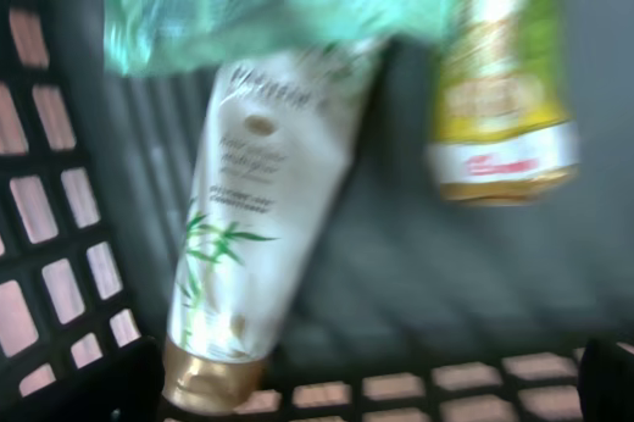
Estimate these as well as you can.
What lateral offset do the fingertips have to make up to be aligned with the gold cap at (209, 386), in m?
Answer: left: 0.068 m
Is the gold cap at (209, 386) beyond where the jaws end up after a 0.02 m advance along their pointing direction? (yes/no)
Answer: yes
